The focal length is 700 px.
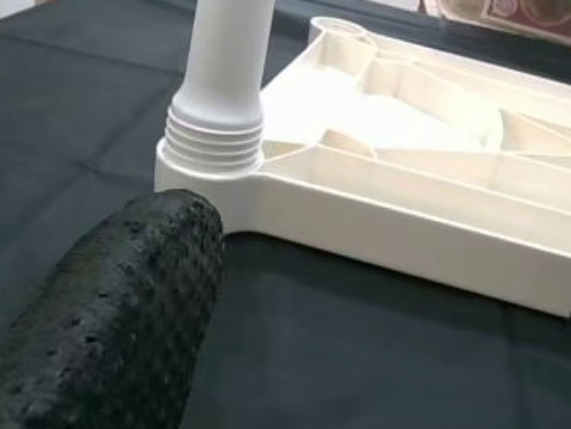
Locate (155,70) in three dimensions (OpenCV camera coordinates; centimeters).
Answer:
(-10.0, -11.2, 54.6)

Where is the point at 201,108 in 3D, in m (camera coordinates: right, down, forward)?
(-0.040, -0.052, 0.341)

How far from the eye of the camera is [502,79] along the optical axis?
1.976ft

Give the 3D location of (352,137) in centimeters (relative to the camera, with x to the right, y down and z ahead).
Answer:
(4.0, -4.5, 40.2)

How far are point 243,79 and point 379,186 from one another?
9.7 cm

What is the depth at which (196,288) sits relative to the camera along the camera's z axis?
0.090 m

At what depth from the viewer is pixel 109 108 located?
1.540 ft

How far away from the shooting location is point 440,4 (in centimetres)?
101.8

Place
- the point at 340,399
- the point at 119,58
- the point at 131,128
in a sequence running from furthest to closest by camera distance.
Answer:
the point at 119,58 > the point at 131,128 > the point at 340,399

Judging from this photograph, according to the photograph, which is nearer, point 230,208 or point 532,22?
point 230,208

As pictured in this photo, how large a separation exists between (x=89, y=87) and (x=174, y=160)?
0.177m

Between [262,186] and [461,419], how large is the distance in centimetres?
14.4

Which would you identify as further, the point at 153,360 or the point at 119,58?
the point at 119,58

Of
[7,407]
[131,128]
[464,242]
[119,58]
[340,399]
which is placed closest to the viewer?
[7,407]

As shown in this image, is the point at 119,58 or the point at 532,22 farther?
the point at 532,22

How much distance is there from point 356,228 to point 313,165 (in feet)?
0.159

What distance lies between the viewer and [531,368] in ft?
0.982

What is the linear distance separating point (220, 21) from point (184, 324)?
0.864 feet

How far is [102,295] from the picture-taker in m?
0.073

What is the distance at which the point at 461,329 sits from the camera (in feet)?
1.041

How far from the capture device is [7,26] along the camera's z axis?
1.893 feet

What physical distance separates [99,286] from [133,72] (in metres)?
0.484

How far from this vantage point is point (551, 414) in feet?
0.910
